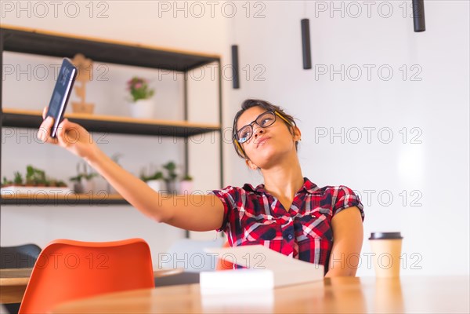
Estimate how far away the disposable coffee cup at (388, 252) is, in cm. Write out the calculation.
Edges: (386, 231), (386, 278)
Actual size ≈ 10.3 cm
Size in the image = 278 - 231 = 47 px
Focal length ≈ 650 px
Distance from the camera = focal length * actual size / size in the image = 650 * 10.3 / 47 = 142.4 cm
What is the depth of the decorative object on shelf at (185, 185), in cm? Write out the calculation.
Edges: (186, 174), (186, 194)
Actual size ≈ 14.3 cm
Size in the image = 194 - 174 = 20 px
Distance from the camera = focal length * actual size / size in the image = 650 * 14.3 / 20 = 464.8 cm
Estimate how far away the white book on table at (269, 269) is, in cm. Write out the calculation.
Edges: (199, 274), (324, 267)
Actual size ≈ 23.3 cm
Size in the image = sqrt((324 - 199)^2 + (274 - 267)^2) = 125 px
Distance from the camera = focal length * actual size / size in the image = 650 * 23.3 / 125 = 121.2 cm
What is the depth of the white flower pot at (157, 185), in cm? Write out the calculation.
Edges: (146, 183), (165, 183)
Actual size ≈ 13.1 cm
Size in the image = 165 - 146 = 19 px
Distance from the camera = focal length * actual size / size in the image = 650 * 13.1 / 19 = 448.2 cm
